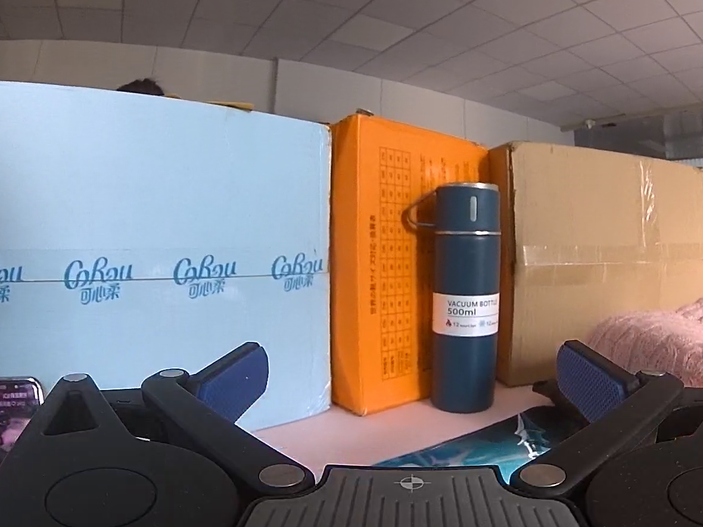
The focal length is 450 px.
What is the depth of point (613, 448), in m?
0.066
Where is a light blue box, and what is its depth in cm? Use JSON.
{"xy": [115, 237], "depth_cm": 27.0}
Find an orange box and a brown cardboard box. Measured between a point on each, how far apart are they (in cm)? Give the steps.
Orange box: at (387, 164), depth: about 43.5 cm
Brown cardboard box: at (602, 234), depth: about 51.4 cm
Offset across the image: about 26.6 cm
Depth offset = 51.4 - 43.5 = 7.9 cm
Distance = sqrt(offset across the image^2 + depth offset^2) = sqrt(26.6^2 + 7.9^2) = 27.7 cm
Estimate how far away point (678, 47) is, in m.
3.253
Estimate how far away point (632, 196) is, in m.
0.532
